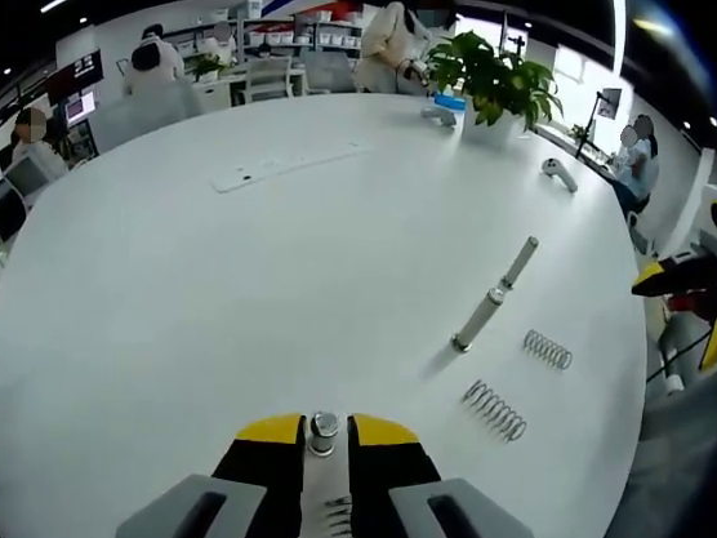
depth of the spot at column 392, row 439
8.0 cm

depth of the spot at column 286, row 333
18.3 cm

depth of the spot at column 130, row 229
24.9 cm

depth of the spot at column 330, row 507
10.4 cm

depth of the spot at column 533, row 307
23.2 cm

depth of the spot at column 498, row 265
27.0 cm

